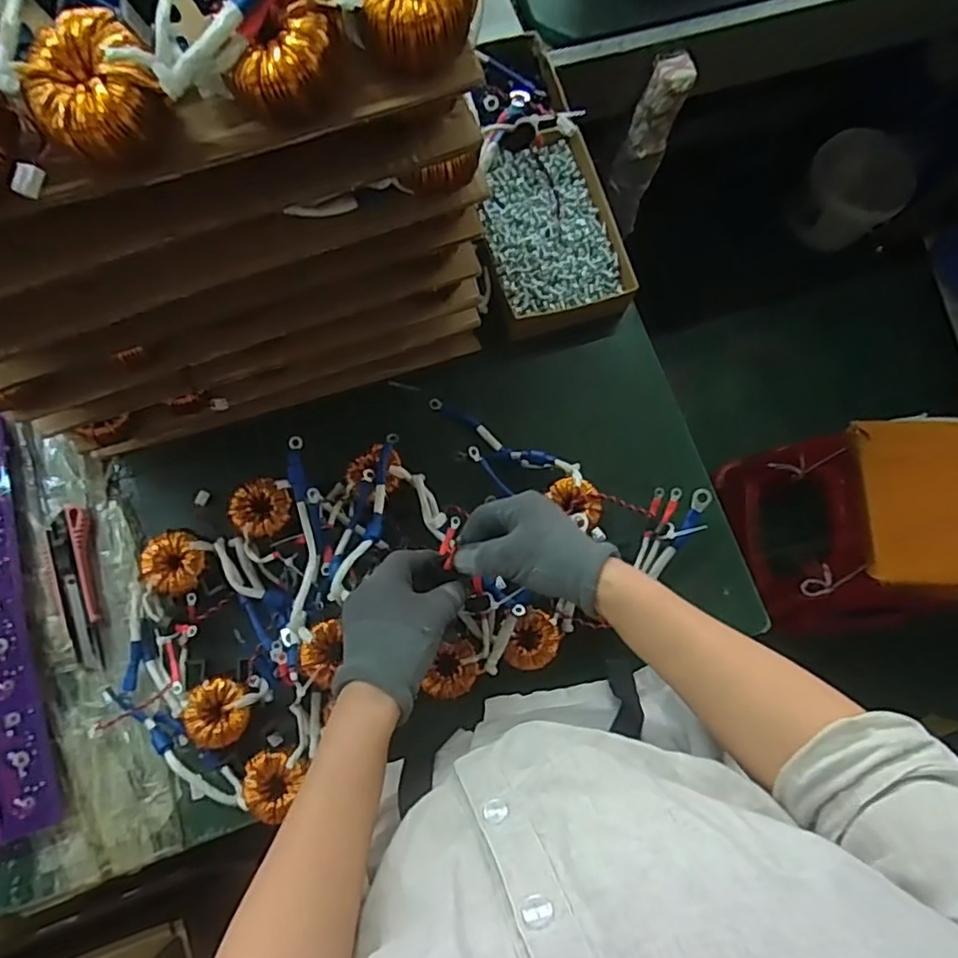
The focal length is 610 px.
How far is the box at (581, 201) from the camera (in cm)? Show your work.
Endpoints: (506, 41), (578, 326)
True span ≈ 32.8 cm
Span in pixels = √((578 - 506)² + (326 - 41)²) = 294 px
Depth = focal length · true span / span in pixels = 610 · 32.8 / 294 = 68.1 cm
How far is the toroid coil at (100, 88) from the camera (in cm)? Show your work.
Endpoints: (97, 6), (97, 163)
True span ≈ 7.4 cm
Span in pixels = 163 - 6 = 157 px
Depth = focal length · true span / span in pixels = 610 · 7.4 / 157 = 28.8 cm
